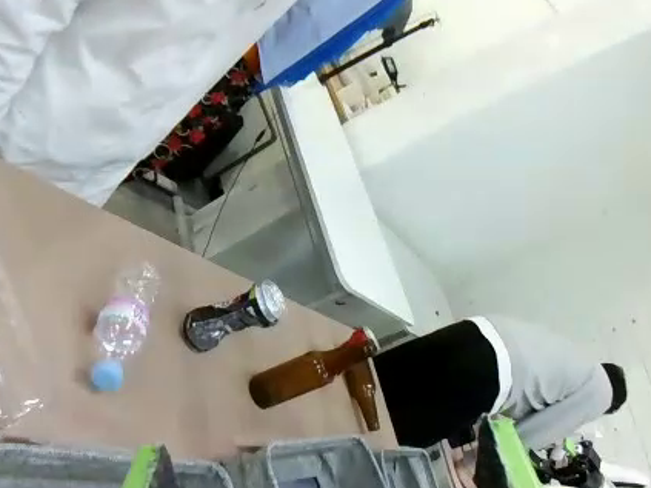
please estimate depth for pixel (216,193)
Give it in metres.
Approximately 2.824 metres

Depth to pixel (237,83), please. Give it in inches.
Approximately 60.9 inches

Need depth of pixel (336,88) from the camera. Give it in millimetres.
Approximately 2609 millimetres

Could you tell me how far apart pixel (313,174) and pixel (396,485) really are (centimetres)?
Approximately 89.8 centimetres

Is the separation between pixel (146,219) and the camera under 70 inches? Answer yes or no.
No

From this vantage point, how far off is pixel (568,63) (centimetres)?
Approximately 201.1 centimetres

